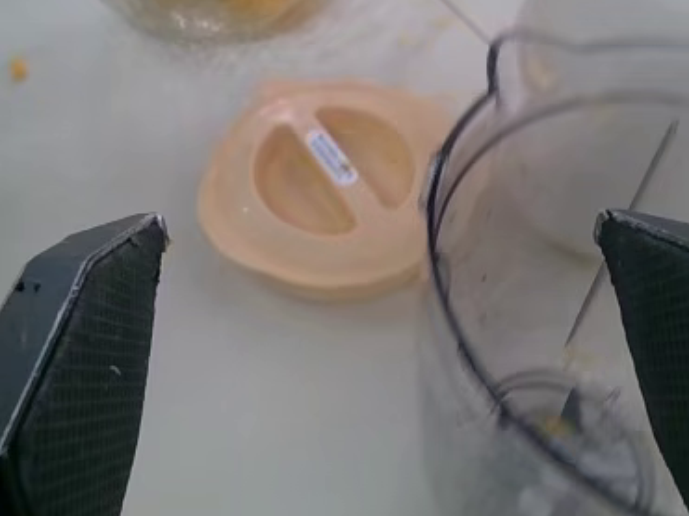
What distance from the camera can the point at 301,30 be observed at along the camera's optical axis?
437mm

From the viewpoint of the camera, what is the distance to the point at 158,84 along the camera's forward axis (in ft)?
1.354

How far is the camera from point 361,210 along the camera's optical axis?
1.113 feet

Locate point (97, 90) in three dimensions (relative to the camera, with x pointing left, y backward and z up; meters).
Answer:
(0.142, -0.412, 0.096)

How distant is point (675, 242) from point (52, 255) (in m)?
0.069

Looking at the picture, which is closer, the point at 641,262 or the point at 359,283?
the point at 641,262

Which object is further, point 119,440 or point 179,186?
point 179,186

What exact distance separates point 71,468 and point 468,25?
417mm

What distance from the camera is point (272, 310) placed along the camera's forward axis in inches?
13.21

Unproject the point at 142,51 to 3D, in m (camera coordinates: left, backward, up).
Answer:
(0.121, -0.427, 0.124)

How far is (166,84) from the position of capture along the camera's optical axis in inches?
16.25

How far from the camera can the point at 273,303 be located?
13.28 inches

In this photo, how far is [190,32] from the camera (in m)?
0.429

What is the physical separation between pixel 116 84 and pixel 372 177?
165 millimetres

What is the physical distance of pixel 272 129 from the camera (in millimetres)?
368

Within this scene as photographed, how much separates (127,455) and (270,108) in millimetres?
309
